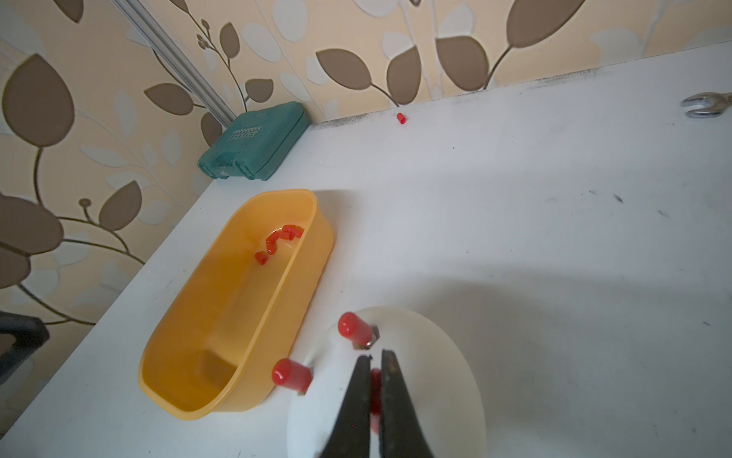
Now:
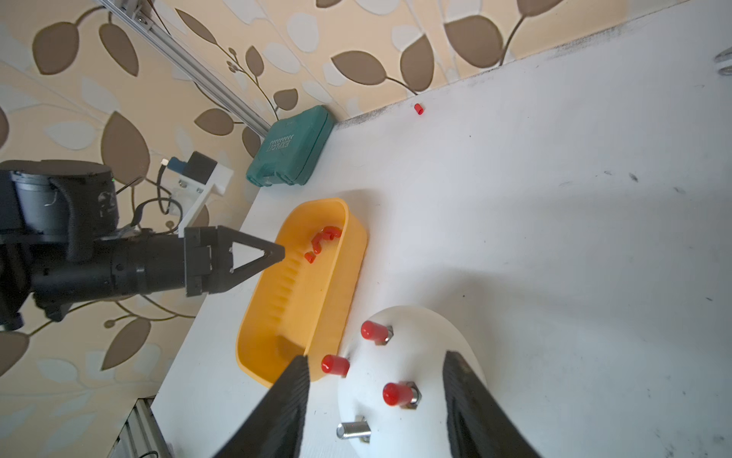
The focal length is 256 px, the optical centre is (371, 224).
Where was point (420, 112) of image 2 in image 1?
[402, 122]
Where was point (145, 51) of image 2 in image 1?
[98, 2]
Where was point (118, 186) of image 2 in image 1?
[19, 142]
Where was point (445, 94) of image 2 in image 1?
[429, 108]
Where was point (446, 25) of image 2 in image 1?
[438, 41]
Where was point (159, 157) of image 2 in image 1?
[87, 120]
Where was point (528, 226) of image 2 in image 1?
[514, 239]
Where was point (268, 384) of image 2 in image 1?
[177, 412]
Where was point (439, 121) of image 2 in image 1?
[421, 132]
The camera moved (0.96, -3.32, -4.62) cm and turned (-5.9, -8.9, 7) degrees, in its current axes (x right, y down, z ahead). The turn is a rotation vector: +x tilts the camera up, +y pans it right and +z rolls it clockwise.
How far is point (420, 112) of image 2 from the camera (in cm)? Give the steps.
In image 1: (402, 122)
Lens distortion: small, but non-square pixels can throw off triangulation
Depth by eye ≈ 46.9 cm
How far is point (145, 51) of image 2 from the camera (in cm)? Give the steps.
In image 1: (98, 2)
Lens distortion: small, but non-square pixels can throw off triangulation
Depth by eye ≈ 60.5 cm
